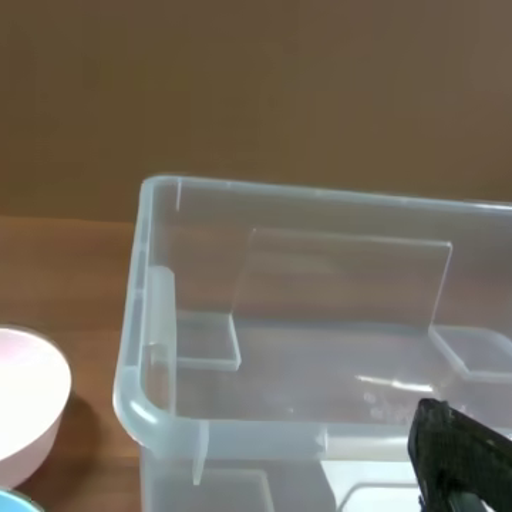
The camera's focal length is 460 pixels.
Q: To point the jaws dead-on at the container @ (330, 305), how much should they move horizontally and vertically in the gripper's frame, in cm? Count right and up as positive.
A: +13.4, -16.5
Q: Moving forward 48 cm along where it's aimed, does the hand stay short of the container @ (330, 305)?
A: Nope.
